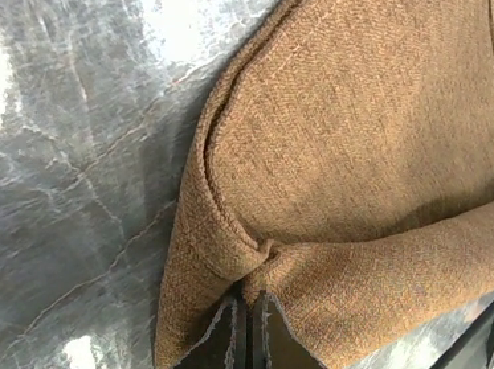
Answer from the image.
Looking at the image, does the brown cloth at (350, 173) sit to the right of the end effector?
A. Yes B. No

A. Yes

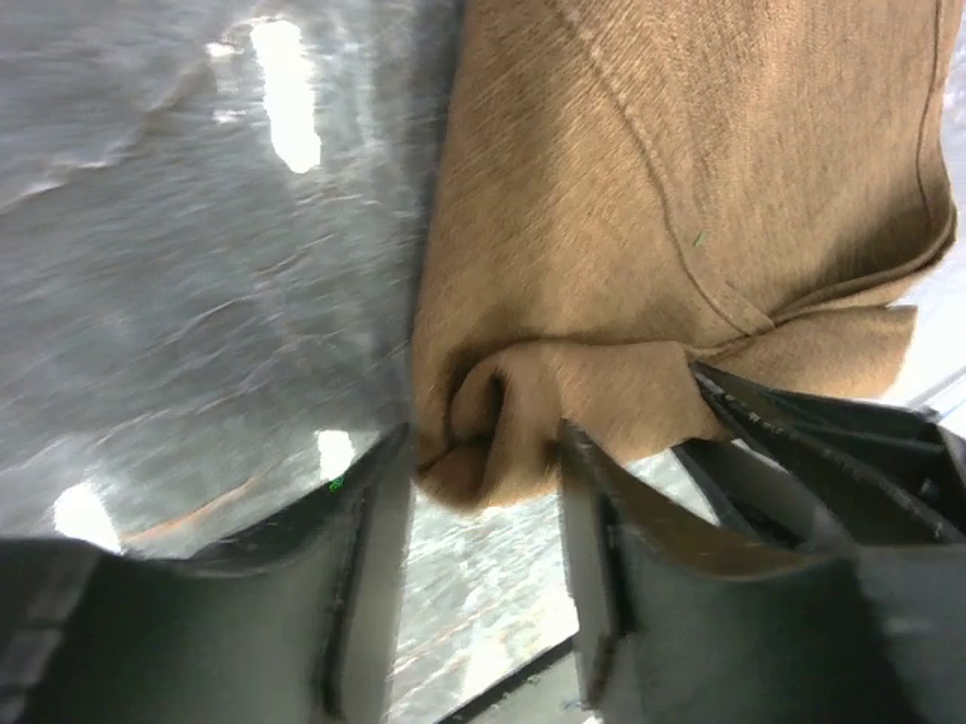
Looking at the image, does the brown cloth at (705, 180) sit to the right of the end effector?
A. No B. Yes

B. Yes

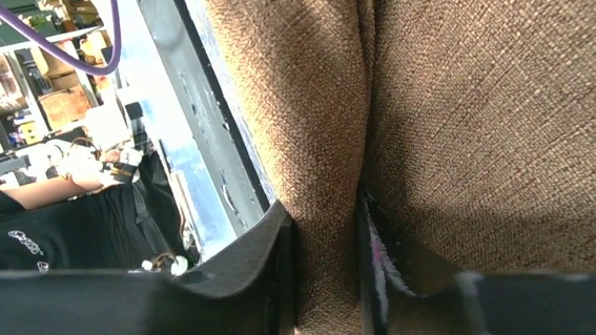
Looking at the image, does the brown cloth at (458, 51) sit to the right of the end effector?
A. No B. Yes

B. Yes

